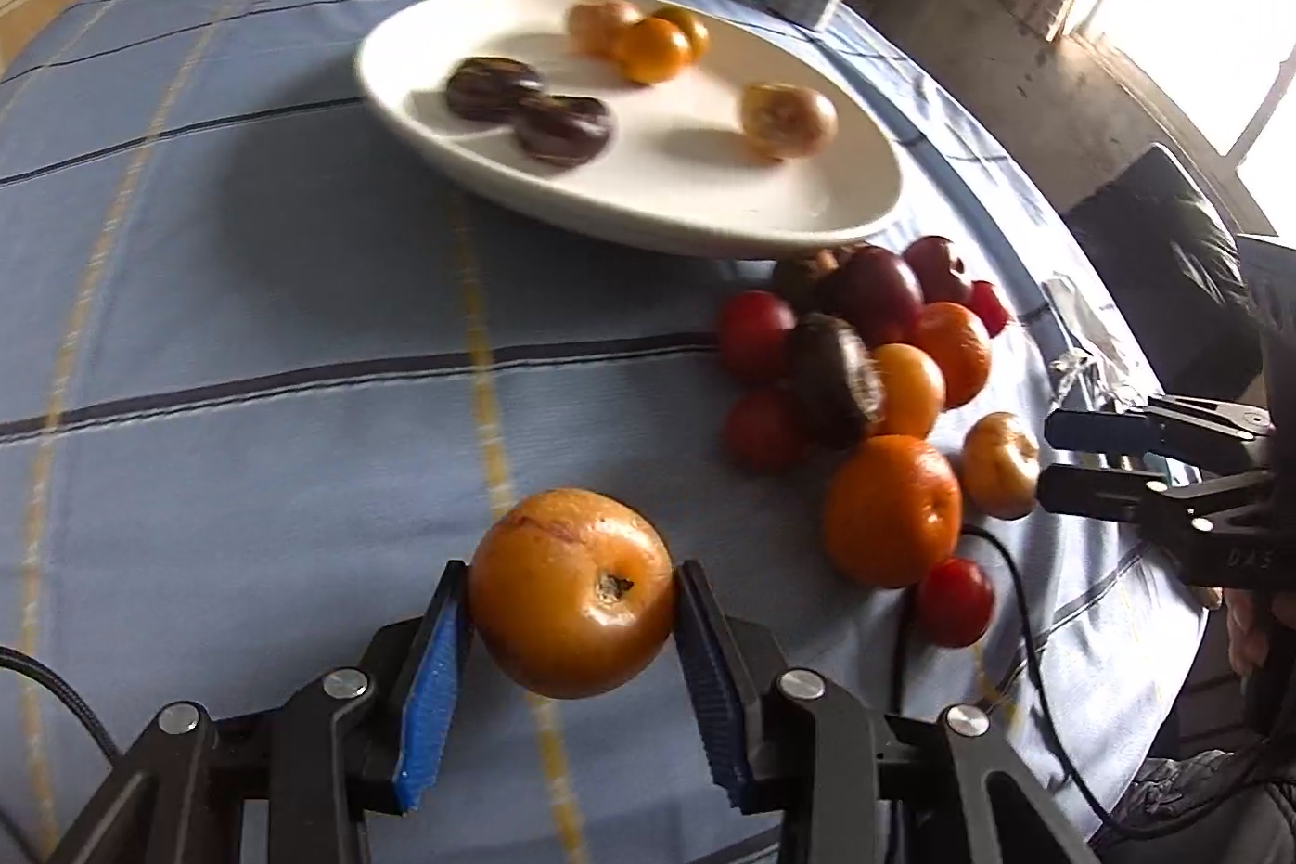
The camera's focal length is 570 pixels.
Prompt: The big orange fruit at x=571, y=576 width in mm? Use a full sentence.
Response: To grasp the big orange fruit at x=571, y=576, the gripper must open about 41 mm.

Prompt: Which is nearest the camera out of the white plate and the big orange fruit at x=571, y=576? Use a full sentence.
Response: For the white plate versus the big orange fruit at x=571, y=576, closer to the camera is the big orange fruit.

